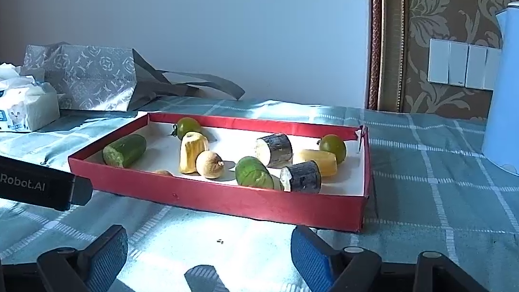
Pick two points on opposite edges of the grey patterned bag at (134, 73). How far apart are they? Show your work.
True size ≈ 10.4 cm
Opposite edges: (131, 109), (136, 51)
Size in the image = √((136 − 131)² + (109 − 51)²) = 58 px
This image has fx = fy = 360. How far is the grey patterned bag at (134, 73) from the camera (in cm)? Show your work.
Distance from the camera = focal length × true size / size in the image = 360 × 10.4 / 58 = 64.6 cm
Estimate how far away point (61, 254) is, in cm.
9.0
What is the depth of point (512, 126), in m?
0.353
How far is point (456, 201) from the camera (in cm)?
31.4
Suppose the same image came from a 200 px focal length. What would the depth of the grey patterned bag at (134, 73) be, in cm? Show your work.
Distance from the camera = focal length × true size / size in the image = 200 × 10.4 / 58 = 35.9 cm
